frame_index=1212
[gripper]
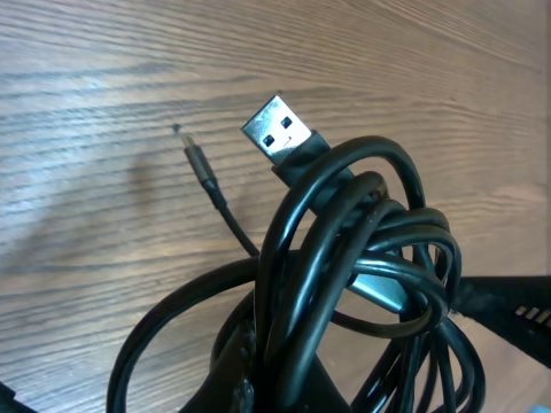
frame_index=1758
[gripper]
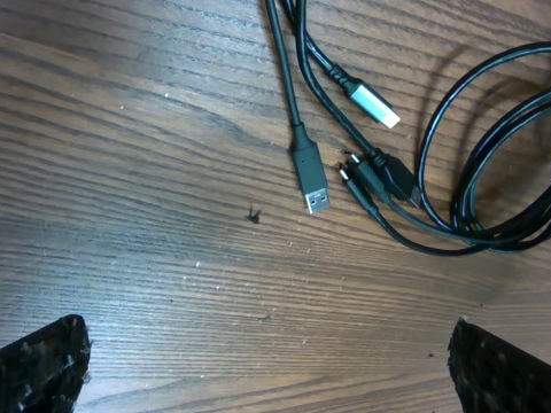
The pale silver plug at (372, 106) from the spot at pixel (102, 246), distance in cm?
Approx. 15.1 centimeters
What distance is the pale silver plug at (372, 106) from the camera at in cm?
Approx. 19.3 centimeters
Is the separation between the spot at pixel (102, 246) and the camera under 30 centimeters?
Yes
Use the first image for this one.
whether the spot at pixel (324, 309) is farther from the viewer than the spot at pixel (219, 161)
No
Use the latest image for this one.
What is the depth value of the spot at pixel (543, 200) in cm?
Approx. 24.8 centimeters
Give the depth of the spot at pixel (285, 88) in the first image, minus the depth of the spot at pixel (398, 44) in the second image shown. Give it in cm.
12.0 centimeters
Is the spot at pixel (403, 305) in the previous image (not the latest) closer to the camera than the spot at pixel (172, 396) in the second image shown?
Yes
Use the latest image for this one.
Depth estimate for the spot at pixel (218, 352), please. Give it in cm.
Approx. 22.7 centimeters
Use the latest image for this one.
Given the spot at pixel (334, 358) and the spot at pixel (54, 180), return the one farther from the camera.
The spot at pixel (334, 358)
